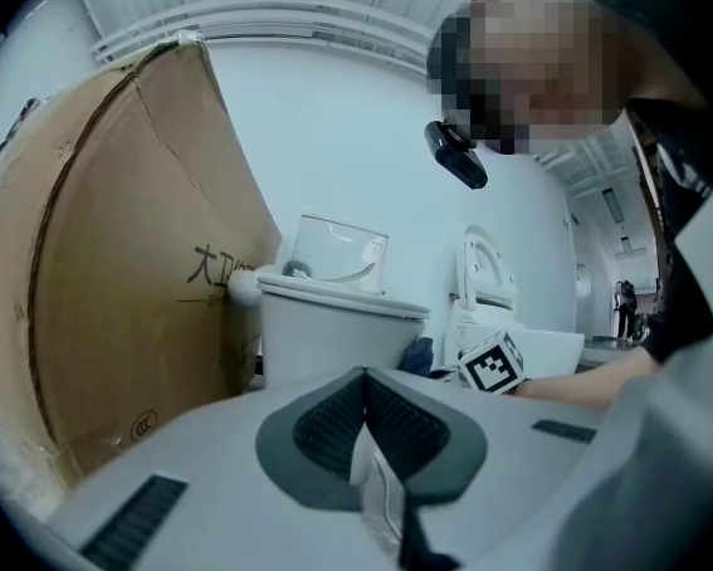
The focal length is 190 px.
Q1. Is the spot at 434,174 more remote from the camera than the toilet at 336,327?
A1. yes

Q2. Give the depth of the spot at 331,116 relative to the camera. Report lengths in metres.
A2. 0.956 m

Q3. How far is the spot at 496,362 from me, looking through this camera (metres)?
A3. 0.201 m

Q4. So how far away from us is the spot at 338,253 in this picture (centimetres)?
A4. 69.6 cm

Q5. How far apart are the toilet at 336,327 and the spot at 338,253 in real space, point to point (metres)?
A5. 0.485 m

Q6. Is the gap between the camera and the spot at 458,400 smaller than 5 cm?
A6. no

